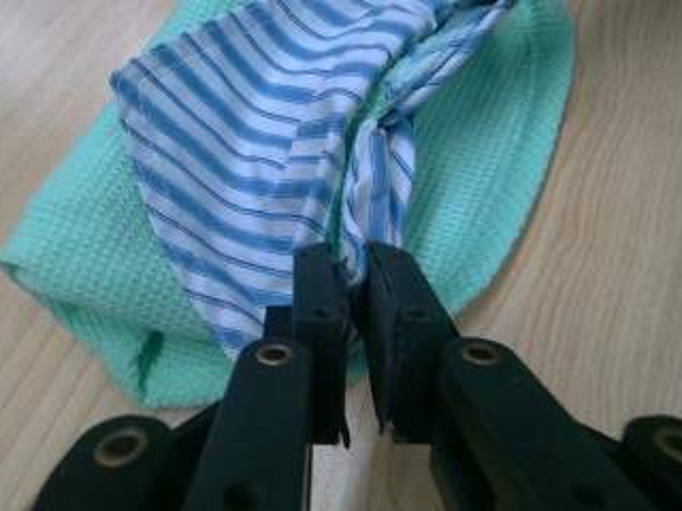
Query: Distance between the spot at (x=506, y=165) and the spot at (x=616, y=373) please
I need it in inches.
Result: 2.5 inches
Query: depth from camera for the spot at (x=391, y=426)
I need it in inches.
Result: 3.1 inches
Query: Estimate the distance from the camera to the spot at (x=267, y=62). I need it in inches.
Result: 5.4 inches
